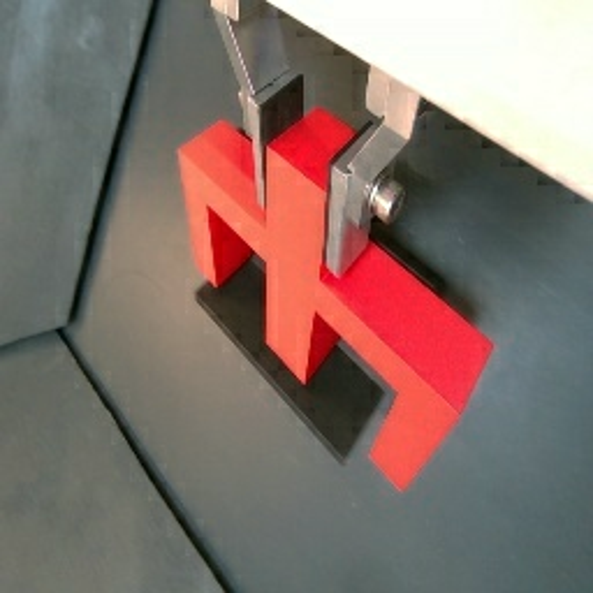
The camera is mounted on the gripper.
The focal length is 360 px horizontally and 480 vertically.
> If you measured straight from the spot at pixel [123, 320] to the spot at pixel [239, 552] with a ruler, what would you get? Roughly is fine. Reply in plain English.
The vector from the spot at pixel [123, 320] to the spot at pixel [239, 552] has a length of 7 in.
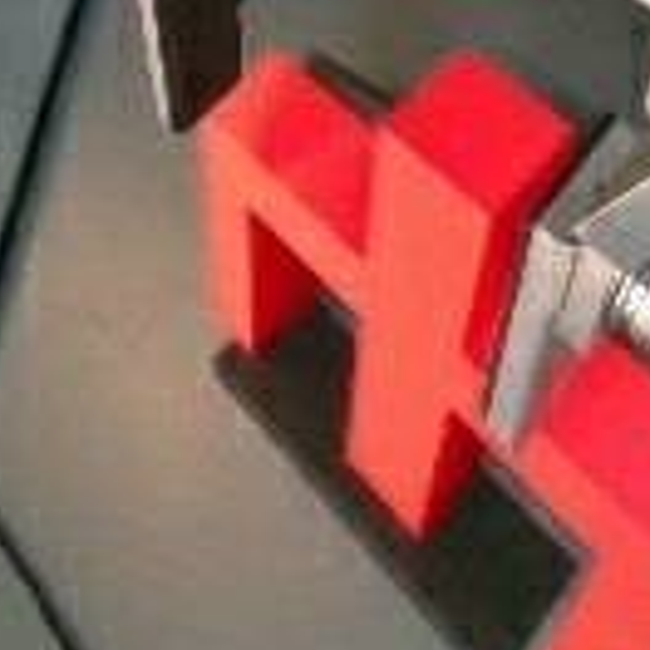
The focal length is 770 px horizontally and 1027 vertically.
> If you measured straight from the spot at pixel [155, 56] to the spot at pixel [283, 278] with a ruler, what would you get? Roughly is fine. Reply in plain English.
The vector from the spot at pixel [155, 56] to the spot at pixel [283, 278] has a length of 4 in.
